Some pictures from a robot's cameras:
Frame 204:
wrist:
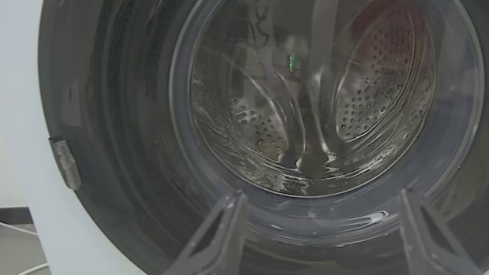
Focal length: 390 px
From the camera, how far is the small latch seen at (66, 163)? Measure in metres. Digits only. 0.380
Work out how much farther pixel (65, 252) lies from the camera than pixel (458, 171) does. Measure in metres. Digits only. 0.088
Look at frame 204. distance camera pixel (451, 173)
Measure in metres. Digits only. 0.384
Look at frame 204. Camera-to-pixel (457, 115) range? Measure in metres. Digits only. 0.377
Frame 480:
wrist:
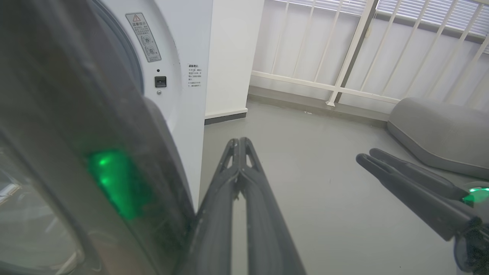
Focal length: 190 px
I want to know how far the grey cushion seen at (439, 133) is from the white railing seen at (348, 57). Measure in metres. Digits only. 0.948
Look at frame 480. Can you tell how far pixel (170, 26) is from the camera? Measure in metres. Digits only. 0.324
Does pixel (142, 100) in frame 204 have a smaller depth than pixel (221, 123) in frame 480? Yep.
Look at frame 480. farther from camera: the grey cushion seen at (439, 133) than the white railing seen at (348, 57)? Nope.
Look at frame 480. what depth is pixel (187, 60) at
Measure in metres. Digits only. 0.369
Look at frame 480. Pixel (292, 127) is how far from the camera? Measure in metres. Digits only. 1.417
